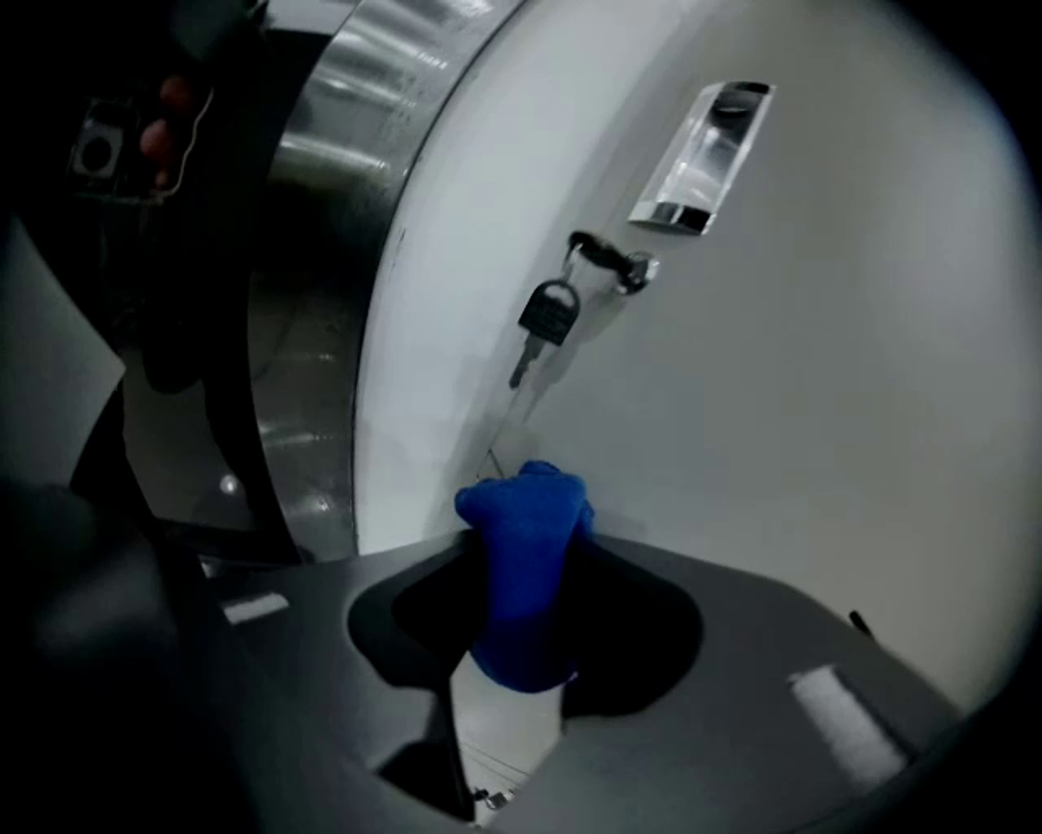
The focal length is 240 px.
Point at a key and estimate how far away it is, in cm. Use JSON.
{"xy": [551, 311], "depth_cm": 10.3}
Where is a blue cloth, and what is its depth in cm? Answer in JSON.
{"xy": [526, 517], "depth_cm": 7.9}
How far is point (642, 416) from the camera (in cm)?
8.9
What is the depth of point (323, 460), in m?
0.163
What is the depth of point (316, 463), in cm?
16.2
